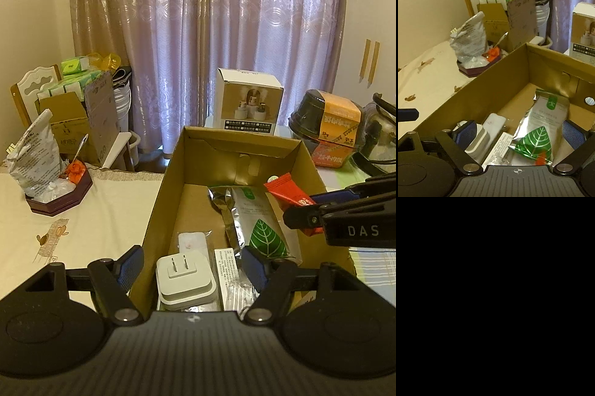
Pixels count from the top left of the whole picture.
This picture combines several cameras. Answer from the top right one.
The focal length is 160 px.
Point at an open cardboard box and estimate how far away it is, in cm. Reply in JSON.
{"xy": [501, 77], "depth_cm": 33.9}
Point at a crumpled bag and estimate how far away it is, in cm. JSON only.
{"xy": [475, 56], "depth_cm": 99.7}
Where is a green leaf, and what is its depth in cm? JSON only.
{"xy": [537, 144], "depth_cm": 25.8}
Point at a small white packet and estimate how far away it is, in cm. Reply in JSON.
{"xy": [493, 120], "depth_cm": 31.3}
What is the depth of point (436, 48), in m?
1.309
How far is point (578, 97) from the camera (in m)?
0.347
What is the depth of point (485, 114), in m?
0.345
